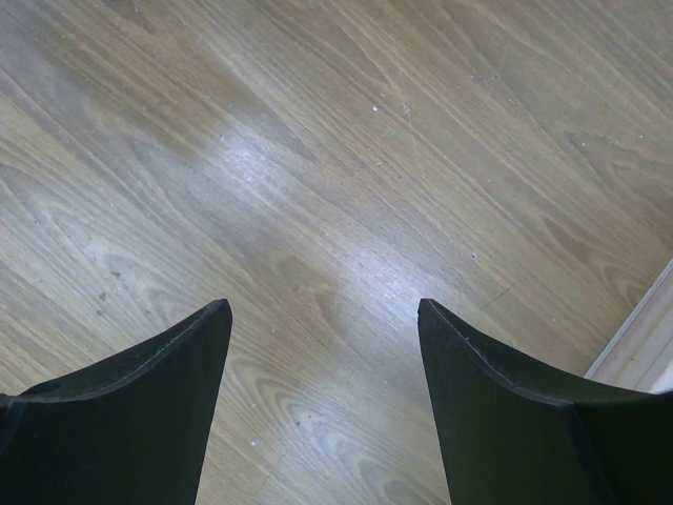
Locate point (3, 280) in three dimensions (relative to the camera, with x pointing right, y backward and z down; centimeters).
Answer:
(-21.2, -25.8, 1.6)

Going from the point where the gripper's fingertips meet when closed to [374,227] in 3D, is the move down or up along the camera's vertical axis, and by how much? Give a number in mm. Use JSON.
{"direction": "up", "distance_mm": 38}

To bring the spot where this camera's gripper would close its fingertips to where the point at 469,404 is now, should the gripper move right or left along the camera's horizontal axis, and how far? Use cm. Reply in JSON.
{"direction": "right", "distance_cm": 3.5}

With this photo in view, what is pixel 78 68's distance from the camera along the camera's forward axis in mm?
263

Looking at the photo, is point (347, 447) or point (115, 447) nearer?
point (115, 447)

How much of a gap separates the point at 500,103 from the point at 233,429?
0.286m

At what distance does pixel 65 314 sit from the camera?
0.856ft

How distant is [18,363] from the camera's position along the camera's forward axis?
258 mm

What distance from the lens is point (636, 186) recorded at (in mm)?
296

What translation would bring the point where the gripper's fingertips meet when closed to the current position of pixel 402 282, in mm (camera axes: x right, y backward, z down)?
(49, -131, -1)

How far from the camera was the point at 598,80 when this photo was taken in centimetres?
29.4

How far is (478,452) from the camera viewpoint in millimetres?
86

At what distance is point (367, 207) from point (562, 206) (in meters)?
0.140

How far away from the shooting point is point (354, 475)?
0.905 ft

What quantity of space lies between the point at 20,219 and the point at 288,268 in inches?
6.79

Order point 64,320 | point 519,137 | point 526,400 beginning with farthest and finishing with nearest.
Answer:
point 519,137
point 64,320
point 526,400

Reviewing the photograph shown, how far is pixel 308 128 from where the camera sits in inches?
10.85

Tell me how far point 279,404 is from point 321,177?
15.3 centimetres

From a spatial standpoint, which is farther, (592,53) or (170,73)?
(592,53)

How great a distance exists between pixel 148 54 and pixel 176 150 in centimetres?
6.6

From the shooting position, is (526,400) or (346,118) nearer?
(526,400)

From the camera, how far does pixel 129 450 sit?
7.8cm

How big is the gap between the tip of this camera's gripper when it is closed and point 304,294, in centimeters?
12.6

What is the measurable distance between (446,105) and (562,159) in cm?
9.2

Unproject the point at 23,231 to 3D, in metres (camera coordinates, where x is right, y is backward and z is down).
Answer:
(-0.200, -0.259, -0.014)

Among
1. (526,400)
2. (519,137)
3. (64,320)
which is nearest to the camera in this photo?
(526,400)

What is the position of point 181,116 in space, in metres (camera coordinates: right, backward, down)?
(-0.103, -0.268, -0.090)
